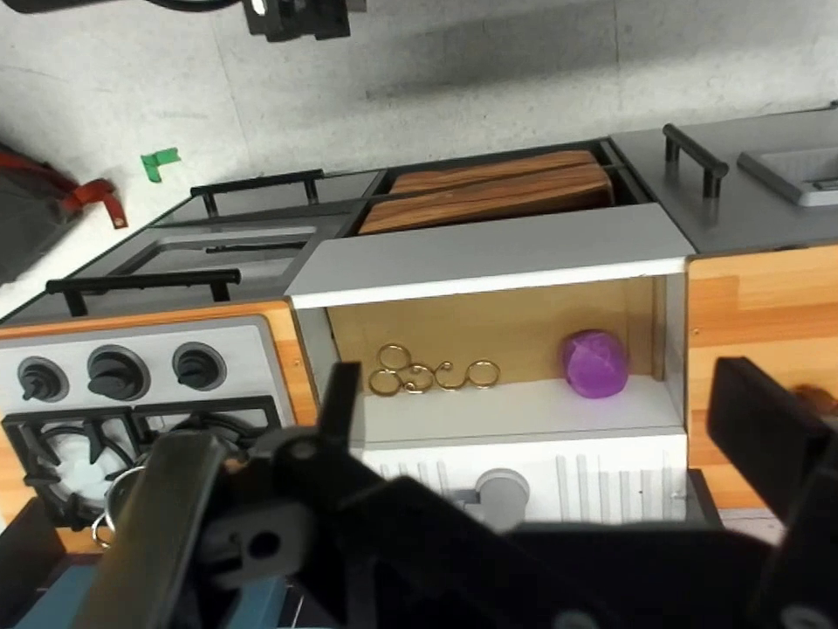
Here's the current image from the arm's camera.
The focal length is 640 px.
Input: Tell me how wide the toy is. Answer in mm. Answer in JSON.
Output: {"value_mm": 65}
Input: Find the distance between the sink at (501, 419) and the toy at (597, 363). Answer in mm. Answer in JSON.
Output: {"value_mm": 107}
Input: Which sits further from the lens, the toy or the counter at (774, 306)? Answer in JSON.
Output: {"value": "toy"}
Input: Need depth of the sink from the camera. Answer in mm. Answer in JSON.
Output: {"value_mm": 627}
